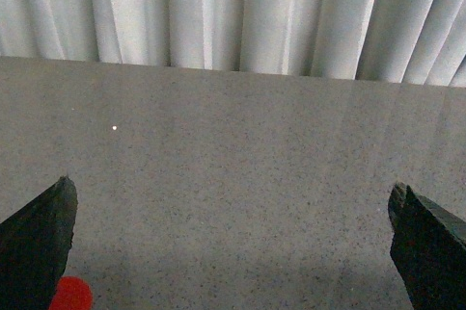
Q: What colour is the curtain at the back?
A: The curtain at the back is a pale whitish grey.
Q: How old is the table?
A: The photo can't show how old the table is.
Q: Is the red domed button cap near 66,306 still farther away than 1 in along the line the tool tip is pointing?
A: yes
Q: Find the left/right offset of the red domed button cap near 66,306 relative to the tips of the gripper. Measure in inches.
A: 3.4 in left
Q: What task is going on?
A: No clear task can be made out, as the open gripper is just over a mostly bare surface with a red object at its edge.
